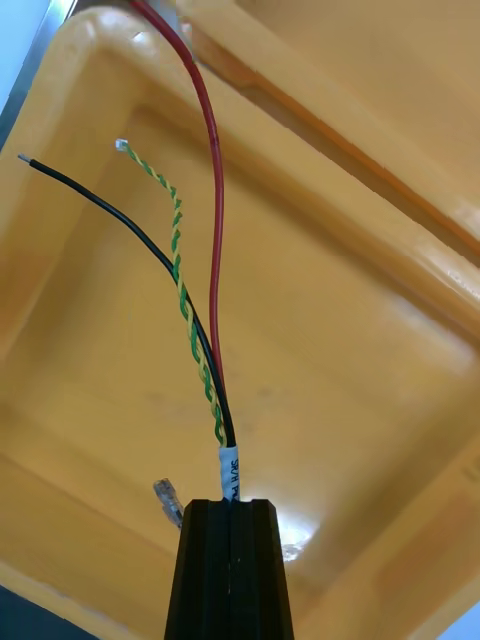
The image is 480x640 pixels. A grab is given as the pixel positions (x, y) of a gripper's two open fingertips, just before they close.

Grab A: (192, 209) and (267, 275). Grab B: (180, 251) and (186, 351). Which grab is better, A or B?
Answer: B

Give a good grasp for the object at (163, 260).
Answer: [[121, 249], [237, 327]]

